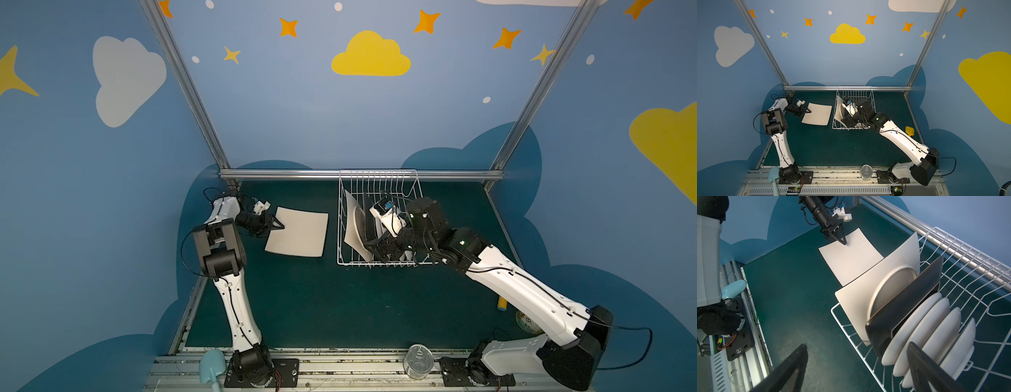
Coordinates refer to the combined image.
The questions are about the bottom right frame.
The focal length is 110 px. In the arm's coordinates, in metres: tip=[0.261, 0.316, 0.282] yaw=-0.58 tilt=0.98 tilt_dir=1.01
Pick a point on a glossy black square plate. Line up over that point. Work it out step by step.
Glossy black square plate: at (900, 311)
Going straight down, the gripper lands at: (856, 350)
Offset right in the image ≈ 0.075 m
Offset up in the image ≈ 0.050 m
Image right, in the arm's axes = (cos(yaw), sin(yaw)) = (cos(-0.58), sin(-0.58)) = (0.836, -0.548)
Image up, in the arm's axes = (-sin(yaw), cos(yaw)) = (0.548, 0.836)
Move = offset right * image right + offset up * image up = 0.075 * (0.836, -0.548) + 0.050 * (0.548, 0.836) = (0.090, 0.001) m
New position = tip + move = (0.261, 0.316) + (0.090, 0.001) = (0.351, 0.317) m
Length of the move = sqrt(0.090^2 + 0.001^2) = 0.090 m
Lined up already (within 0.02 m)? 0.090 >= 0.02, so no
